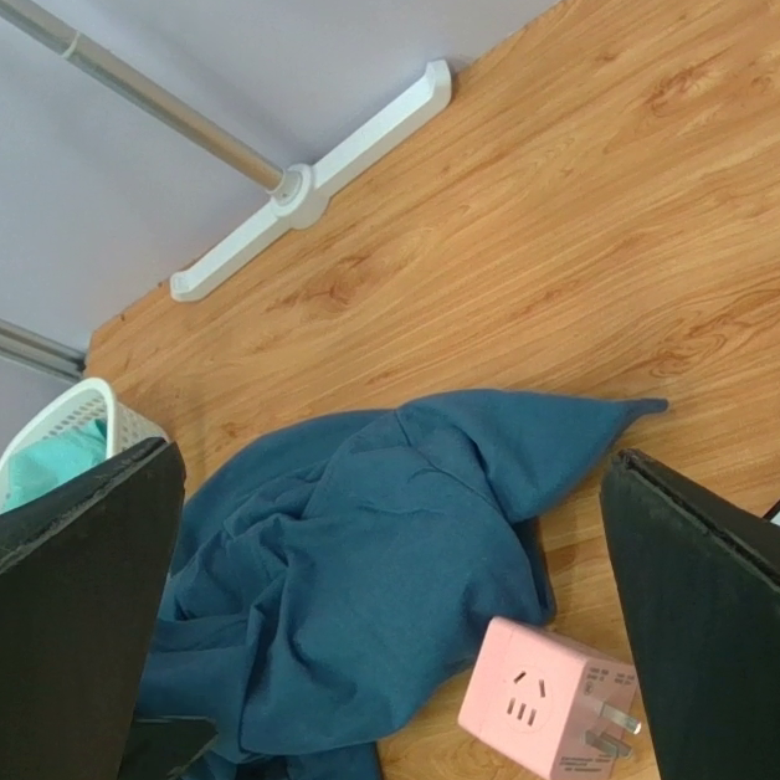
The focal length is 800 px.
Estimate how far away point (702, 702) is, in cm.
10.1
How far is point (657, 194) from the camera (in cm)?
51.0
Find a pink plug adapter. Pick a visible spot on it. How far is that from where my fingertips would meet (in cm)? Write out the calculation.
Where the fingertips would meet: at (383, 468), depth ≈ 14.9 cm
Pink plug adapter: at (549, 693), depth ≈ 37.8 cm
Forward = object depth − fingertip depth = 37.8 − 14.9 = 22.9 cm
Right of the fingertips ≈ 7.8 cm
Down from the fingertips ≈ 13.3 cm
Total distance = √(forward² + right² + down²) = √(22.9² + 7.8² + 13.3²) = 27.6 cm
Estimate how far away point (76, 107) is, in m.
0.70
